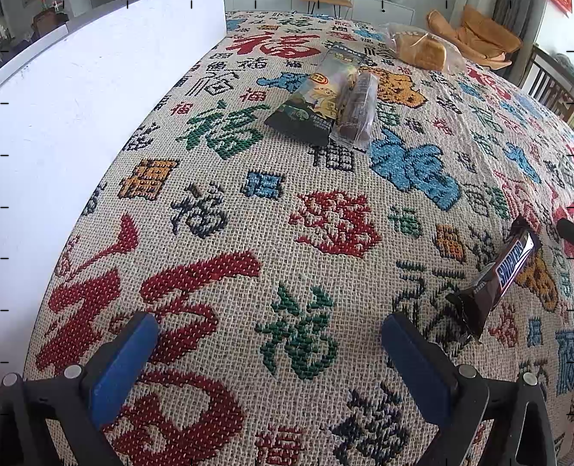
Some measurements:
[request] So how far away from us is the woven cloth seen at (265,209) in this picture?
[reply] The camera is 5.5 in from the woven cloth seen at (265,209).
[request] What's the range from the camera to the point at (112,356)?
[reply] It's 2.6 in away.
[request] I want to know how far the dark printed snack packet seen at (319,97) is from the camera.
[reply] About 7.2 in from the camera.
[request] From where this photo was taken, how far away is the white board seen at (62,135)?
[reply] Looks like 4.0 in.
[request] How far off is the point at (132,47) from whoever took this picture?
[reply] I'd say 5.2 in.
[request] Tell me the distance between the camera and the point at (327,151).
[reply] Approximately 6.6 in.
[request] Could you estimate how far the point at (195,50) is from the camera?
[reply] Around 9.1 in.
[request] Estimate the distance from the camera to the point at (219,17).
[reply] Estimated at 10.2 in.
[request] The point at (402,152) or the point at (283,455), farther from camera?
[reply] That's the point at (402,152).
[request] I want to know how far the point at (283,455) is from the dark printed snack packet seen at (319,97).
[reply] ~8.7 in
